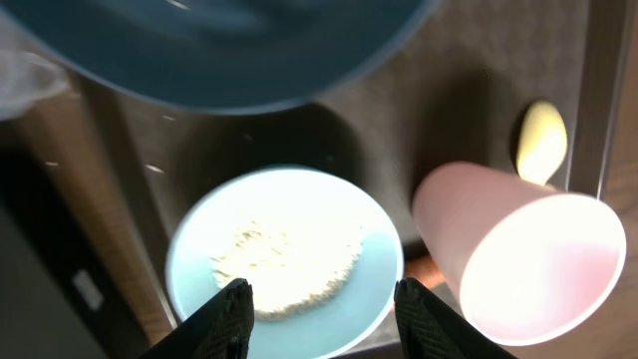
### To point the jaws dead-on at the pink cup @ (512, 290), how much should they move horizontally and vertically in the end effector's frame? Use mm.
99 mm right and 52 mm down

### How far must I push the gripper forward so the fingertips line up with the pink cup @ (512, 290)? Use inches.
2.1 in

